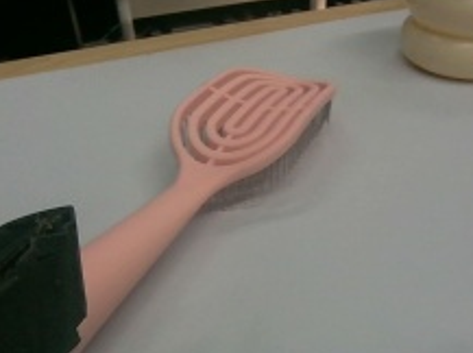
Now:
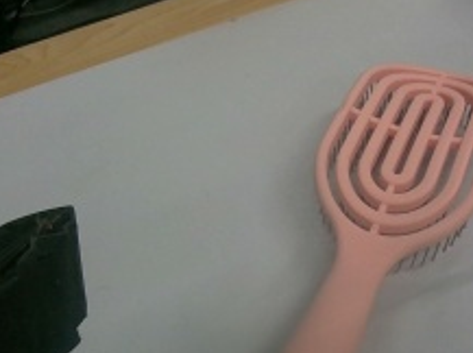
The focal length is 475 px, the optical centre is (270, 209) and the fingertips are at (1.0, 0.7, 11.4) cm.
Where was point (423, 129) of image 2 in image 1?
[265, 103]
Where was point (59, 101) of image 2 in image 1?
out of view
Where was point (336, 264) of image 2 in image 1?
[173, 184]
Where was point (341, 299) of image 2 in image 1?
[167, 201]
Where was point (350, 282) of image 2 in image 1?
[180, 193]
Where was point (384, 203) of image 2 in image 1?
[222, 145]
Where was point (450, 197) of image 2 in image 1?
[273, 140]
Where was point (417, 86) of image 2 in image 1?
[268, 82]
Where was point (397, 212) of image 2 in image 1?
[231, 150]
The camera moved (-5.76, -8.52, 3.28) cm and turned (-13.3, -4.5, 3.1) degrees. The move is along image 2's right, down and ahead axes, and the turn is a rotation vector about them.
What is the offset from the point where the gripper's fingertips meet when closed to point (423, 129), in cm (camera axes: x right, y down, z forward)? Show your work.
Same point in image 1: (265, 103)
Lens distortion: small
Without the rotation = (265, 103) rotated by (13.3, 4.5, -3.1) degrees = (294, -22)
Shift in y = -22 - 129 = -151 px
Pixels from centre = -22 - 209 = -231 px
Depth = (focal length · move down - pixels from centre · move ahead) / shift = (475 · (-8.52) - (-231) · 3.28) / (-151) = (-4047 - (-757.68)) / (-151) = -3289.32 / (-151) = 21.8 cm
Right of the camera = (x - centre x) · depth / focal length = (423 - 270) · 21.8 / 475 = 7.0 cm
Down from the camera = (y - centre y) · depth / focal length = (129 - 209) · 21.8 / 475 = -3.7 cm
Offset = (right, down, depth) - fingertips = (7.0, -3.7, 21.8) - (1.0, 0.7, 11.4) = (6.0, -4.4, 10.4) cm
If I closed now, would that point be between the fingertips? no
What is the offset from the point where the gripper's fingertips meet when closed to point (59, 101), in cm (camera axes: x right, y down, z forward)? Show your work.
Same point in image 1: out of view, so can't triangulate
Depth by eye ≈ 31.5 cm
Right of the camera = (x - centre x) · depth / focal length = (59 - 270) · 31.5 / 475 = -14.0 cm
Down from the camera = (y - centre y) · depth / focal length = (101 - 209) · 31.5 / 475 = -7.2 cm
Offset = (right, down, depth) - fingertips = (-14.0, -7.2, 31.5) - (1.0, 0.7, 11.4) = (-15.0, -7.9, 20.1) cm
If I closed now, would that point be between the fingertips? no
